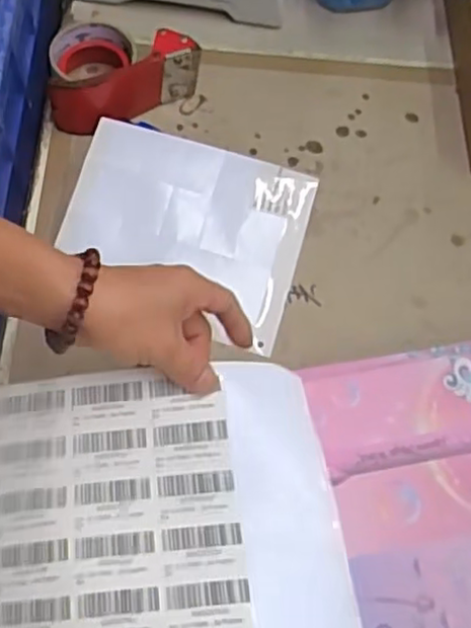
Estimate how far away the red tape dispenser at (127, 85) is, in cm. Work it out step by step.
Edge pixels: (49, 79), (197, 79)
True size ≈ 14.4 cm
Size in pixels = 197 - 49 = 148 px
Focal length ≈ 670 px
Depth = focal length · true size / size in pixels = 670 · 14.4 / 148 = 65.2 cm
